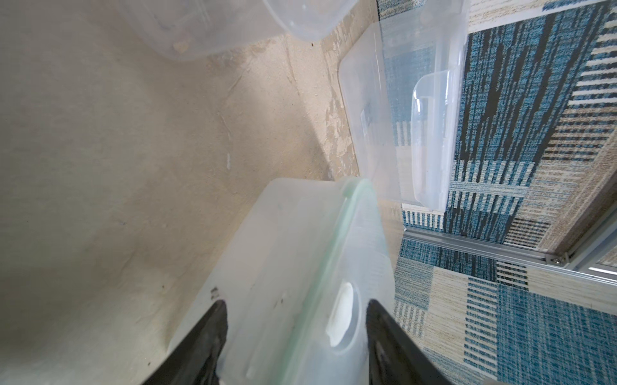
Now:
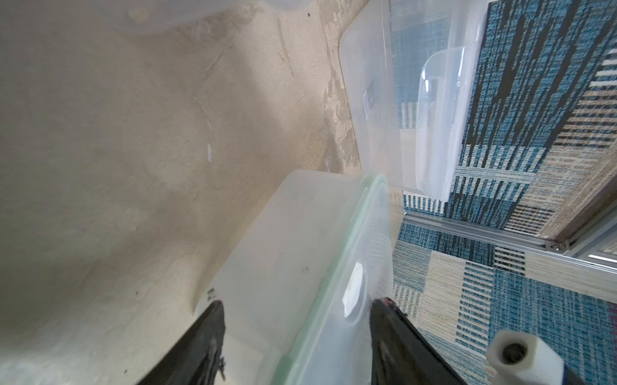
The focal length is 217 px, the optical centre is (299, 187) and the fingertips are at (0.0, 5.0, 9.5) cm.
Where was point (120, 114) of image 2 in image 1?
[160, 125]
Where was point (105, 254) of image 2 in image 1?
[140, 247]
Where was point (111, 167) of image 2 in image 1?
[150, 170]
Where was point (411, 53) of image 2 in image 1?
[403, 77]
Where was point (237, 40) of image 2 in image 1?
[254, 66]
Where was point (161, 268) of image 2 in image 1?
[184, 264]
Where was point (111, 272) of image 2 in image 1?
[144, 264]
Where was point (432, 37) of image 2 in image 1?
[421, 62]
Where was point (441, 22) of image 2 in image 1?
[428, 50]
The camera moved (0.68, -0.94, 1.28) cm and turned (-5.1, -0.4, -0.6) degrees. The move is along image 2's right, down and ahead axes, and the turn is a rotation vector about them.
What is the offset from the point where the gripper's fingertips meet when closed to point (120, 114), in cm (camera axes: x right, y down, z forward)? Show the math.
Match in image 1: (160, 125)
Lens distortion: small
With the camera's turn undone = (160, 125) rotated by (5.1, 0.4, 0.6) degrees = (159, 102)
Shift in x = 159 - 120 = 39 px
Pixels from centre = 159 - 299 = -140 px
Depth = (focal length * move right - pixels from centre * move ahead) / shift = (217 * 0.68 - (-140) * 1.28) / 39 = (147.56 - (-179.2)) / 39 = 326.76 / 39 = 8.4 cm
Right of the camera: about -6.9 cm
Down from the camera: about -2.6 cm
Offset = (right, down, depth) - fingertips = (-6.9, -2.6, 8.4) - (0.0, 5.0, 9.5) = (-6.9, -7.6, -1.1) cm
Would the fingertips close on that exact spot? no
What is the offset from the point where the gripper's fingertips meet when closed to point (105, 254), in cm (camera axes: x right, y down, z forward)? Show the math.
Match in image 1: (140, 247)
Lens distortion: small
With the camera's turn undone = (140, 247) rotated by (5.1, 0.4, 0.6) degrees = (145, 225)
Shift in x = 145 - 105 = 40 px
Pixels from centre = 145 - 299 = -154 px
Depth = (focal length * move right - pixels from centre * move ahead) / shift = (217 * 0.68 - (-154) * 1.28) / 40 = (147.56 - (-197.12)) / 40 = 344.68 / 40 = 8.6 cm
Right of the camera: about -7.7 cm
Down from the camera: about 2.5 cm
Offset = (right, down, depth) - fingertips = (-7.7, 2.5, 8.6) - (0.0, 5.0, 9.5) = (-7.7, -2.5, -0.9) cm
Would the fingertips close on that exact spot? no
